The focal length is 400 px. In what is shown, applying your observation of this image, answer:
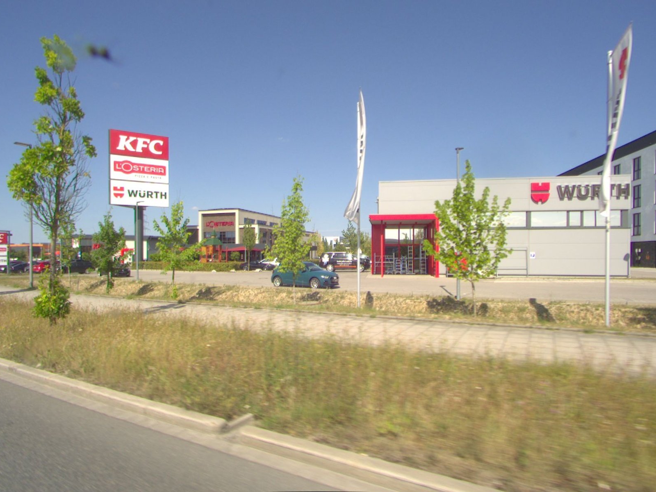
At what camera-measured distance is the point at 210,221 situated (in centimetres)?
7013

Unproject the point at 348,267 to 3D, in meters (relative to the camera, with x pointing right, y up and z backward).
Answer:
(2.07, -2.09, -40.42)

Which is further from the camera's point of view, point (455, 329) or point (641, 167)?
point (641, 167)

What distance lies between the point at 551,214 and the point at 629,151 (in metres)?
32.0

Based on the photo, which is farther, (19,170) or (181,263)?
(181,263)

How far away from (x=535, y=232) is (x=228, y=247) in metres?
47.0

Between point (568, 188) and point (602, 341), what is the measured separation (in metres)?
24.7

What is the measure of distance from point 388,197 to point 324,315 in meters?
21.0

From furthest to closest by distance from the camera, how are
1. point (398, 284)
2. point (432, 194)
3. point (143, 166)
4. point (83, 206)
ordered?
point (143, 166), point (432, 194), point (398, 284), point (83, 206)

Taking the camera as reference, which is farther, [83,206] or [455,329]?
[83,206]

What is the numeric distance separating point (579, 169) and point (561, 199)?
138 ft

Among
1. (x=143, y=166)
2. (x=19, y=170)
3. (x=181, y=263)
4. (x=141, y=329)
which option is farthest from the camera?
(x=143, y=166)

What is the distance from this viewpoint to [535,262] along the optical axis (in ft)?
91.9

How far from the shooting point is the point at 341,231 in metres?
45.4

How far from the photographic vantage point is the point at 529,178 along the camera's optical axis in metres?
28.1

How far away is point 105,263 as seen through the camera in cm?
2319

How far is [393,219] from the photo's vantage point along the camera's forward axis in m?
28.7

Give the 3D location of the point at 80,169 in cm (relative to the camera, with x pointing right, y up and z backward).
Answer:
(-506, 151, -811)

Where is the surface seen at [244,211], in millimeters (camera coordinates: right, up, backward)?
(-14571, 5759, -69955)

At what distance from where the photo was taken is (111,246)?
24.4 meters

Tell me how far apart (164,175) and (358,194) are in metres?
55.8

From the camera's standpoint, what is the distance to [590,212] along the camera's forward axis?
1087 inches

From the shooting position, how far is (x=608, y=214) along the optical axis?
1031 cm
